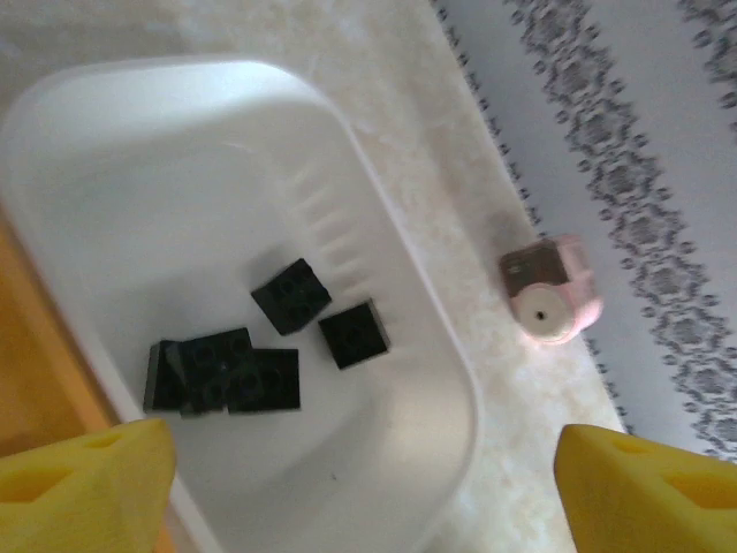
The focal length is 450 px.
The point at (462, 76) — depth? roughly 46.9 cm
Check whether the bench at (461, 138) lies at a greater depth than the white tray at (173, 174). yep
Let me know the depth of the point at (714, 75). roughly 39.7 cm
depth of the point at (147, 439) roughly 8.3 cm
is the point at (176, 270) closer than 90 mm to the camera nope
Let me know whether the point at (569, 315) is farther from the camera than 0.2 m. yep
